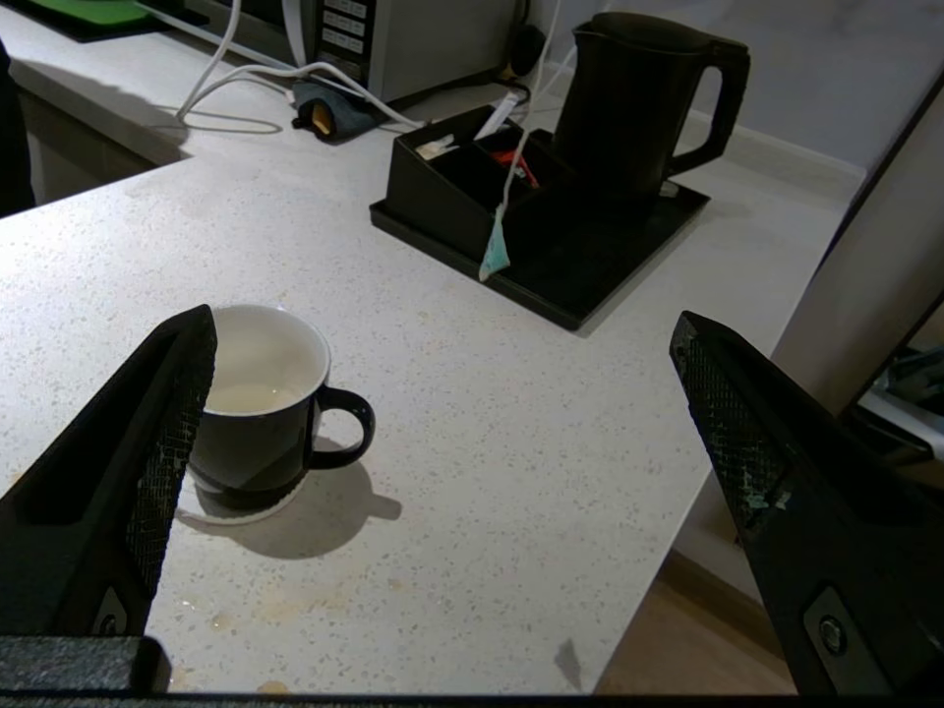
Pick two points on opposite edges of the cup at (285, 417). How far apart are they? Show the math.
Actual size ≈ 10.6 cm
Endpoints: (273, 503), (301, 319)
Size in pixels = sqrt((301 - 273)^2 + (503 - 319)^2) = 186 px
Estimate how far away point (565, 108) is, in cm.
67.8
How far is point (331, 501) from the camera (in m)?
0.39
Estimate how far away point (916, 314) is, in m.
0.86
